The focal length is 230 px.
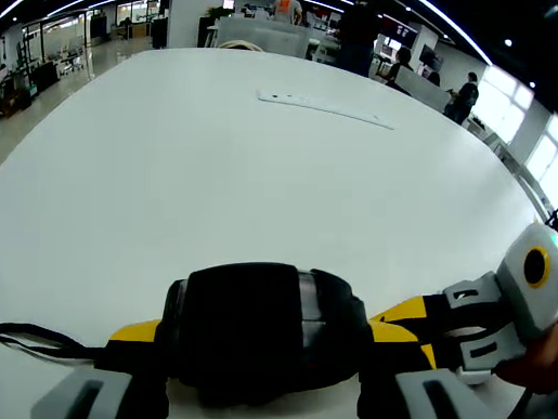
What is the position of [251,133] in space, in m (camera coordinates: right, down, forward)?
(-0.034, -0.097, 0.280)

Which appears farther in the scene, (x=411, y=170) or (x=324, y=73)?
(x=324, y=73)

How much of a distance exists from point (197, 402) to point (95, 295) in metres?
0.098

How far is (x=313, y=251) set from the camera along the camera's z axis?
0.178m

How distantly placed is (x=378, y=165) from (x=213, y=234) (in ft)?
0.816

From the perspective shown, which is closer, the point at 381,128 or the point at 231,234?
the point at 231,234

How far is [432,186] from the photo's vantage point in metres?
0.311

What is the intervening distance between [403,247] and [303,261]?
4.43 inches

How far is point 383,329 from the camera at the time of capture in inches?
3.32

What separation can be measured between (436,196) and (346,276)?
9.42 inches

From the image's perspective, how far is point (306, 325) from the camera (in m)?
0.059

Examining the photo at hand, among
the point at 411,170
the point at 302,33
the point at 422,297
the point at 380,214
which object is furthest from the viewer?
the point at 302,33

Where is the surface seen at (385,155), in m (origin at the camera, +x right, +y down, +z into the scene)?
(0.169, -0.088, 0.331)

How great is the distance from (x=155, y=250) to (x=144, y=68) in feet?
1.888

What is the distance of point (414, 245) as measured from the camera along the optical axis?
21.0 centimetres

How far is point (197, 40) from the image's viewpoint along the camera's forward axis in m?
3.556

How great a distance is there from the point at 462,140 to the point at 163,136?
1.052 m

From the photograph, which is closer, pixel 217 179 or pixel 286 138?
pixel 217 179

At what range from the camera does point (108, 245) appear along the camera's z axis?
0.456 feet

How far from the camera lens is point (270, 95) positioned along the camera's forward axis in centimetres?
39.0

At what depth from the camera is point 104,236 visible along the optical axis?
0.467 ft

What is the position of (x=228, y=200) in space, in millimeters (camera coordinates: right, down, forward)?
(-44, -8, 195)

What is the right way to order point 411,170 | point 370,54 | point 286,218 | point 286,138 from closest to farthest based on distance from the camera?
point 286,218 → point 286,138 → point 411,170 → point 370,54
